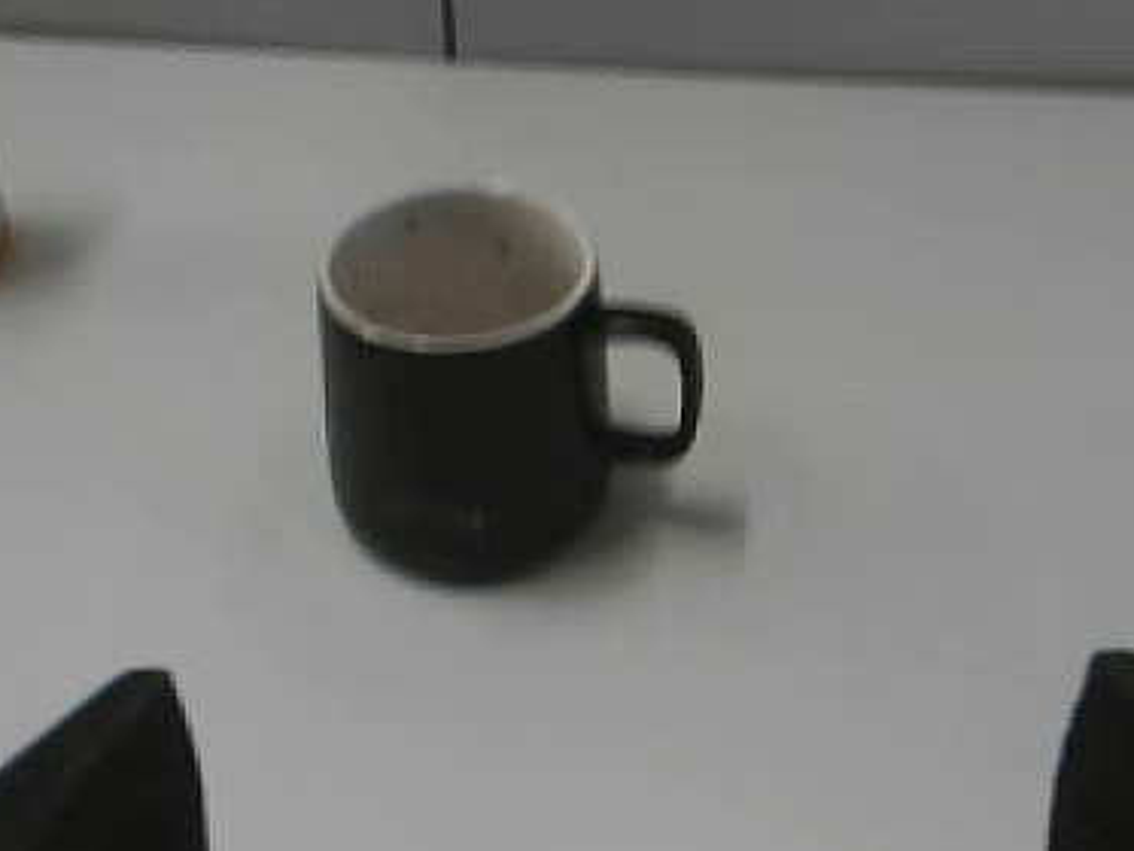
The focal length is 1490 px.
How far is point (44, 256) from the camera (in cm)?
57.0
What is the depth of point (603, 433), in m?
0.454
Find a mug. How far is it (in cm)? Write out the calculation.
Location: (530, 460)
Endpoints: (501, 188), (524, 571)
Apparent span = sqrt((524 - 501)^2 + (571 - 188)^2) = 384 px
Actual span ≈ 11.7 cm
Distance from the camera = focal length * actual span / apparent span = 1490 * 11.7 / 384 = 45.4 cm
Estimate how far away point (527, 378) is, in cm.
41.0
